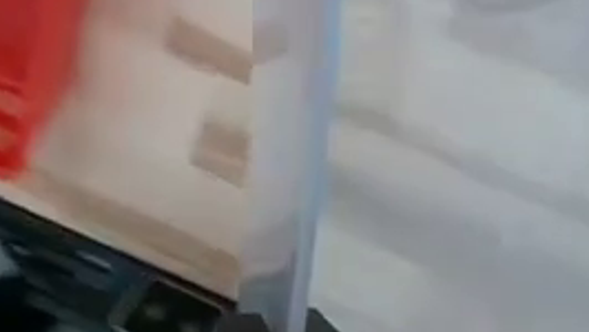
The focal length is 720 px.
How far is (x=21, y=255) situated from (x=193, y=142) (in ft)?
0.353

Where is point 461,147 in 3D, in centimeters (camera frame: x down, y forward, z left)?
(-0.7, 29.3, -6.3)

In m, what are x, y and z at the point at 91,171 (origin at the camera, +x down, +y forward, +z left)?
(0.002, 0.317, 0.092)

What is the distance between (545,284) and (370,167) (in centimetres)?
8.7

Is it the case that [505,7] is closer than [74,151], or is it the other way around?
[505,7]

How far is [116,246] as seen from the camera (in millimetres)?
330

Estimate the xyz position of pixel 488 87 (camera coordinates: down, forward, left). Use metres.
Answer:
(-0.029, 0.283, -0.070)

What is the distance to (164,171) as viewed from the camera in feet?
1.025

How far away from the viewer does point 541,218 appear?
0.298m

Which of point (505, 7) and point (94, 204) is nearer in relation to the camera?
point (505, 7)

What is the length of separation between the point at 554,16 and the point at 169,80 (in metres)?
0.145

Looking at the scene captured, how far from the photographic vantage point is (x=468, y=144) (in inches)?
11.50

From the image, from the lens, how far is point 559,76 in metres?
0.279

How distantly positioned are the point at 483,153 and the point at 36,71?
177mm

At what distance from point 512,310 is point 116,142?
184 millimetres

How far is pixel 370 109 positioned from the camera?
0.957ft

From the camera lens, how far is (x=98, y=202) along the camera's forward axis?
0.322 m

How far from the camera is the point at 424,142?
0.963 ft

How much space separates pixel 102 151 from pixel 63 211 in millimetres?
39

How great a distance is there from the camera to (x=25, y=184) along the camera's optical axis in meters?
0.324

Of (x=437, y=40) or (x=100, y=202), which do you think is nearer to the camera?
(x=437, y=40)
